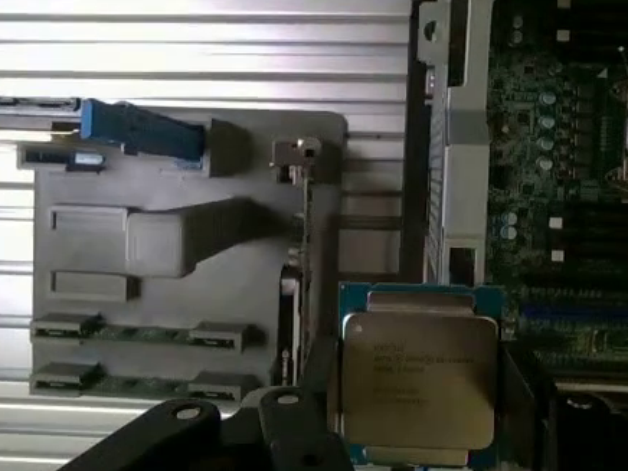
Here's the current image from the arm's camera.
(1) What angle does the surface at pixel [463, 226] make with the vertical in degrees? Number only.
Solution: 88
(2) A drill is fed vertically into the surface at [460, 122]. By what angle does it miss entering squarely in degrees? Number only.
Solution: 45
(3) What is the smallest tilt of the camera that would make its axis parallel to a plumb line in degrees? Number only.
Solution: 11
